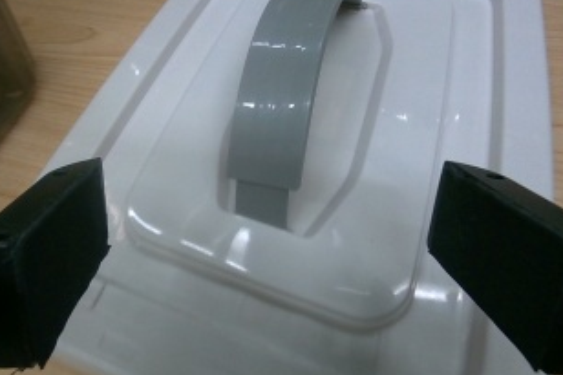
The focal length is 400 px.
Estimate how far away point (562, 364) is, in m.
0.062
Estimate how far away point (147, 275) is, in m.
0.125
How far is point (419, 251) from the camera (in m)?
0.131
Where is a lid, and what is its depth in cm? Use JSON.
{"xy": [233, 297], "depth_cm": 12.1}
